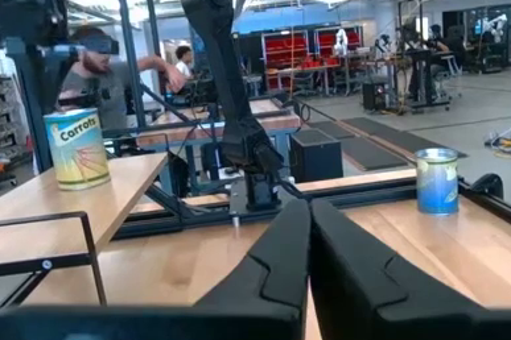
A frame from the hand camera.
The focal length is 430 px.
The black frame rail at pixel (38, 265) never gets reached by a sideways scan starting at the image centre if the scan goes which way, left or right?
right
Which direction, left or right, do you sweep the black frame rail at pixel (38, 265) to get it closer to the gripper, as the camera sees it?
right
